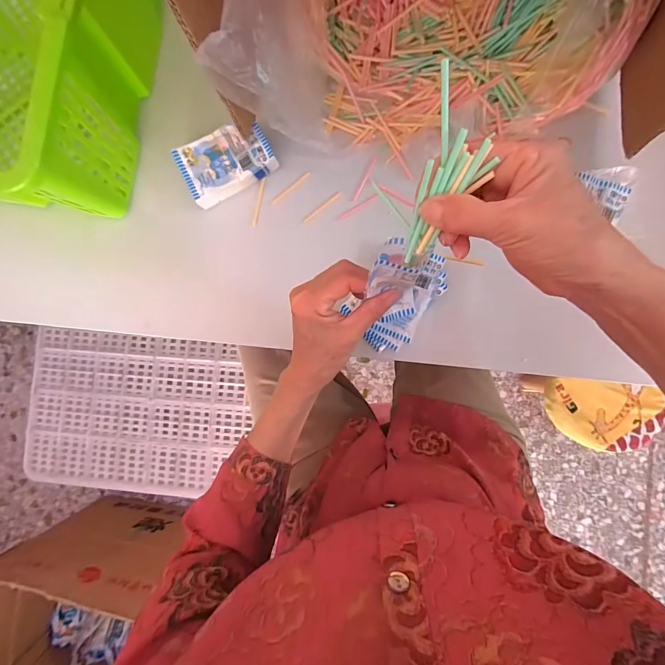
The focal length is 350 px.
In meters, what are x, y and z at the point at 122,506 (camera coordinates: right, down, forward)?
(-0.583, 0.483, 0.985)

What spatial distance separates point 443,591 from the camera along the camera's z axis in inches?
9.17

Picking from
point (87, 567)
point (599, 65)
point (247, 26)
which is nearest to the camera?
point (247, 26)

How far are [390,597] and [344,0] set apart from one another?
0.554 metres

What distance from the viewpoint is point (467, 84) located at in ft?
1.237

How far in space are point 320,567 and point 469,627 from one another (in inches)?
4.18

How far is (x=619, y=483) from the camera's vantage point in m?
1.016

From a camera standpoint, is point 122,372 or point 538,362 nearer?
point 538,362

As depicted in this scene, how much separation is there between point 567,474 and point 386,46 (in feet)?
3.721

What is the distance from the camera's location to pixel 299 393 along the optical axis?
1.056 ft

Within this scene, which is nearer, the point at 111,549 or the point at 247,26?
the point at 247,26

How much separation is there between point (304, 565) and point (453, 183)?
288mm

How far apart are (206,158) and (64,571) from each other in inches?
32.44

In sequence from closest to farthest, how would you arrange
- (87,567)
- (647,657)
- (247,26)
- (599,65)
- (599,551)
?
(647,657) → (247,26) → (599,65) → (87,567) → (599,551)

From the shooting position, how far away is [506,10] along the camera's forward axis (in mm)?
365

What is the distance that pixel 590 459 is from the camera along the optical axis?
1.014m

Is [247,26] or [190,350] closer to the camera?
[247,26]

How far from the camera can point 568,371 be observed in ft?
1.210

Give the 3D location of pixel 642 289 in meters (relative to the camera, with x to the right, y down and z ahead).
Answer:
(0.173, -0.024, 0.198)

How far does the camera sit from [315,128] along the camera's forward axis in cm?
40.5

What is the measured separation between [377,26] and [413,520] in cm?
49.8

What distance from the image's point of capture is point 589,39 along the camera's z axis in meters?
0.360

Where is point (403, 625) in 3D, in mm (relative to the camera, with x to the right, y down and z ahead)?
(43, 179, 216)
